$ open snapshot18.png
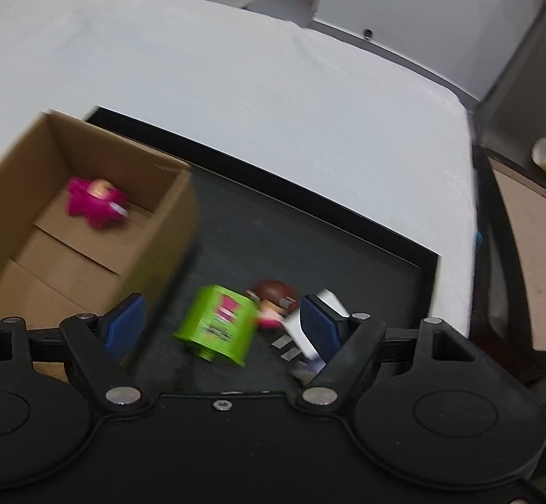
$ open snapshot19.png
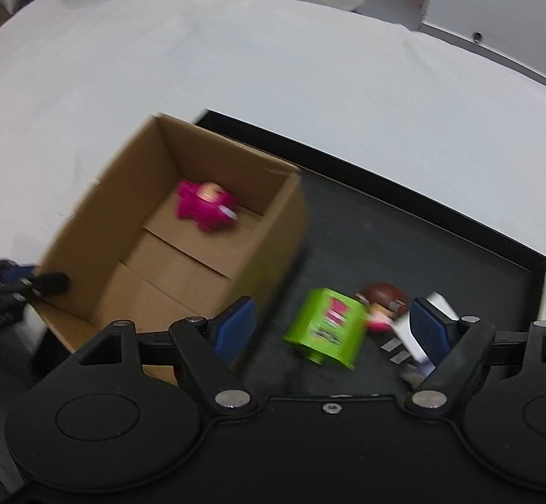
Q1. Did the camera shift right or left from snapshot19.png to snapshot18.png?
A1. right

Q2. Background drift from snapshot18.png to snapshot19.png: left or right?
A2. right

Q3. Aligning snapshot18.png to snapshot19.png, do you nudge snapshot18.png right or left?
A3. right

